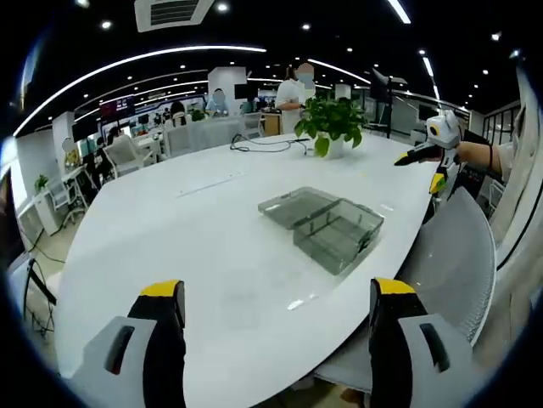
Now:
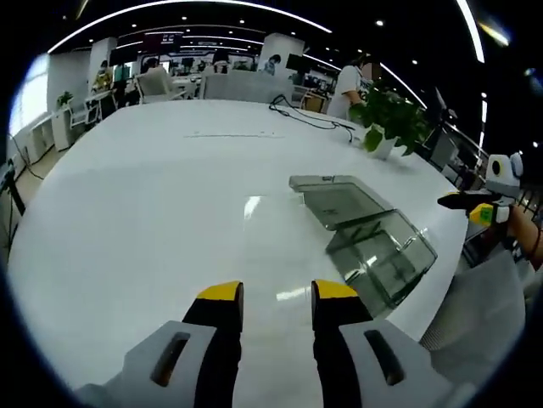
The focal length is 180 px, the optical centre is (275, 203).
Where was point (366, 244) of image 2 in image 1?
[325, 230]
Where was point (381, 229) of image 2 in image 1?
[336, 216]
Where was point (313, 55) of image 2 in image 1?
[257, 76]
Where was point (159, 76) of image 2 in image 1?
[127, 144]
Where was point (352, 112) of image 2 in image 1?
[298, 129]
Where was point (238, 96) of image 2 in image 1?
[201, 145]
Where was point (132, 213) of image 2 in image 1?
[161, 261]
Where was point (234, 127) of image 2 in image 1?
[208, 178]
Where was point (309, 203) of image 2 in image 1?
[274, 218]
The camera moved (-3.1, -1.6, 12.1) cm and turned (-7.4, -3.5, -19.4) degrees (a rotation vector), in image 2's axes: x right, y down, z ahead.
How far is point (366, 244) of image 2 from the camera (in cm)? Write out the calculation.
Match in image 1: (325, 230)
Lens distortion: too large to triangulate
Depth by eye: about 24.4 cm
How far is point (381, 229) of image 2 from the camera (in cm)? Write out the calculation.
Match in image 1: (336, 216)
Lens distortion: too large to triangulate
Depth by eye: about 27.2 cm
